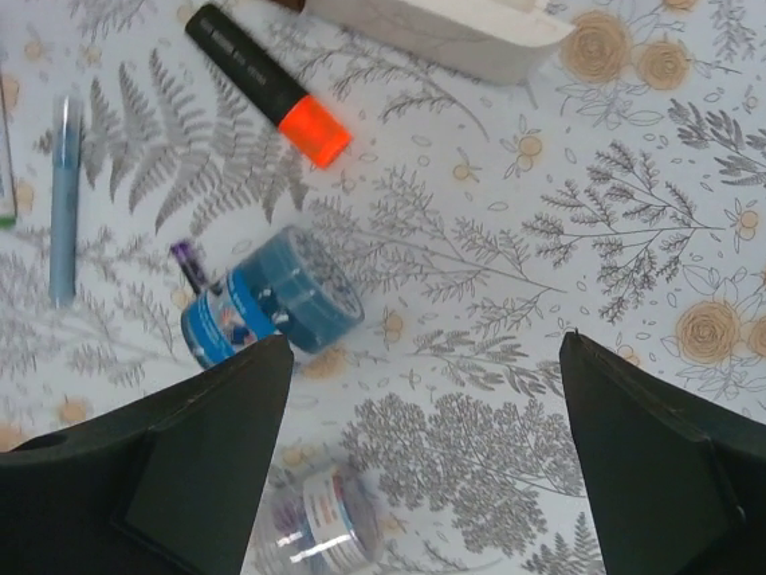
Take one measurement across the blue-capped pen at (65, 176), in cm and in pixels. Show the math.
Physical size ≈ 12.2 cm
Edge pixels: (59, 307), (69, 96)
Size in the image = √((69 - 59)² + (307 - 96)²) = 211 px
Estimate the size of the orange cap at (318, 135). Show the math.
Physical size ≈ 3.5 cm
Edge pixels: (291, 108), (337, 155)
Size in the image = √((337 - 291)² + (155 - 108)²) = 66 px
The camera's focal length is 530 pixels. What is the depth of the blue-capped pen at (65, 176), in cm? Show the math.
Distance = focal length · physical size / size in the image = 530 · 12.2 / 211 = 30.6 cm
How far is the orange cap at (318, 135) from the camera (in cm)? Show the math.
Distance = focal length · physical size / size in the image = 530 · 3.5 / 66 = 28.1 cm
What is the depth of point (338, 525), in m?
0.275
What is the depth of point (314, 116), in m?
0.284
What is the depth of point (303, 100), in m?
0.283
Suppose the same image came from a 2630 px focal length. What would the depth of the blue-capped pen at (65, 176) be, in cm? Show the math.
Distance = focal length · physical size / size in the image = 2630 · 12.2 / 211 = 152.1 cm
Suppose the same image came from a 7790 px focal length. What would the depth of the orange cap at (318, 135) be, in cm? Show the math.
Distance = focal length · physical size / size in the image = 7790 · 3.5 / 66 = 413.1 cm
